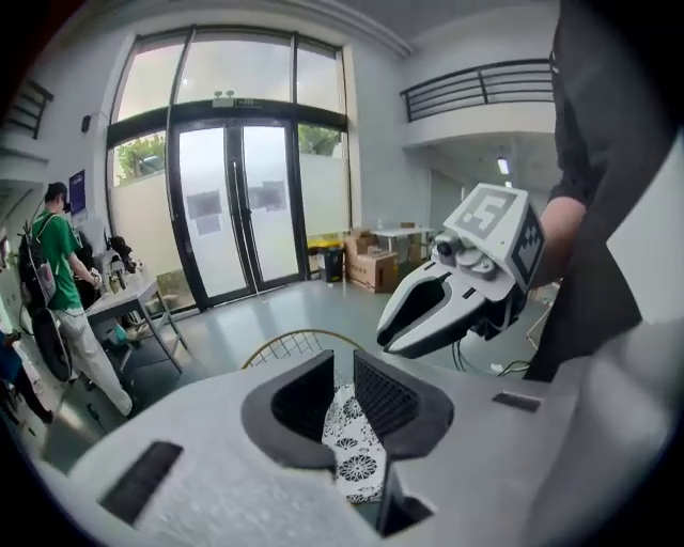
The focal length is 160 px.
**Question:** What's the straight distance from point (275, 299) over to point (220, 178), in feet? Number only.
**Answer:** 5.6

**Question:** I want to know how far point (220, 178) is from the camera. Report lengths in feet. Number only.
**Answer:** 5.0

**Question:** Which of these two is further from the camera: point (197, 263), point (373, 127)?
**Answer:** point (373, 127)

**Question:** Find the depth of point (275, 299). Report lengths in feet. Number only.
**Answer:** 6.8

